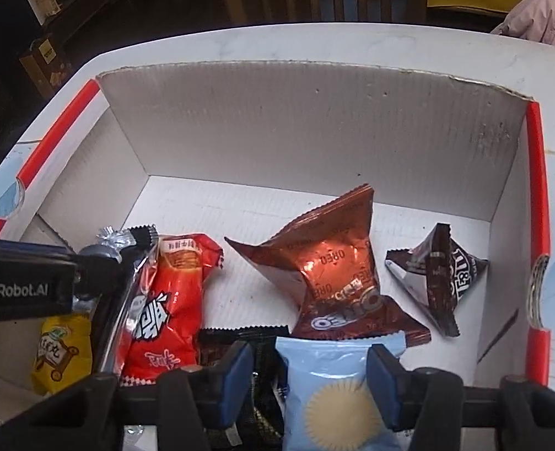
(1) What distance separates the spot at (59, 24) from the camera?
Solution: About 208.7 cm.
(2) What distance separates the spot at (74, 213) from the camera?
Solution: About 26.4 cm.
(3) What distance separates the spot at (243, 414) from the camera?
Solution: About 18.5 cm.
